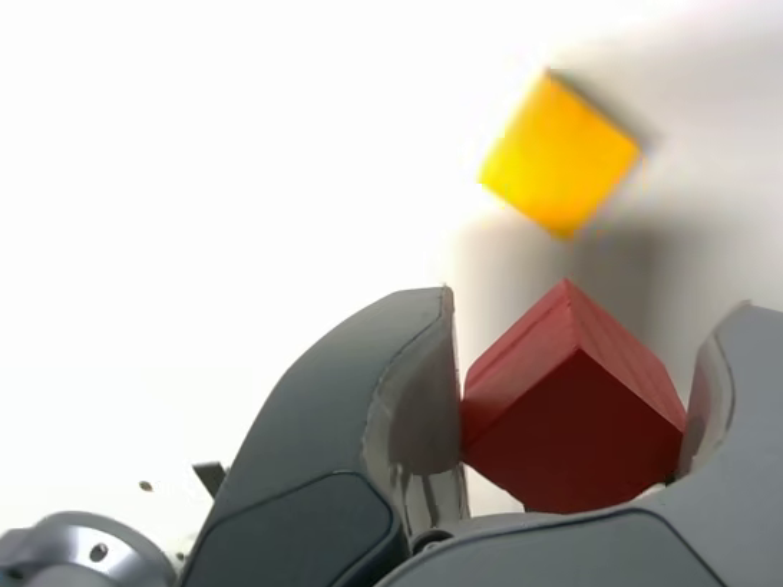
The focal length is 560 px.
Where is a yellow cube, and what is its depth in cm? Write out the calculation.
Location: (560, 161)
Opposite edges: (519, 208), (595, 111)
Span in pixels = √((595 - 519)² + (208 - 111)²) = 123 px
Real span ≈ 3.9 cm
Distance = focal length × real span / span in pixels = 560 × 3.9 / 123 = 17.8 cm
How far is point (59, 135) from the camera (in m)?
0.242
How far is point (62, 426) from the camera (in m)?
0.334
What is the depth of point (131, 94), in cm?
22.9
